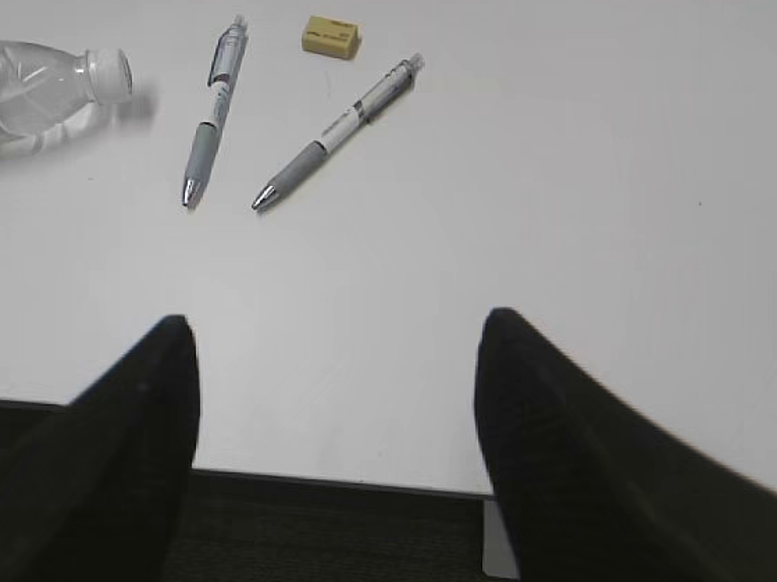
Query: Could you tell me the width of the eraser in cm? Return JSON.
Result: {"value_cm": 2.3}
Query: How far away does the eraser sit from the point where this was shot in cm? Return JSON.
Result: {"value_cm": 43.3}
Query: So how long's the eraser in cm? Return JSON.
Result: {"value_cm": 3.5}
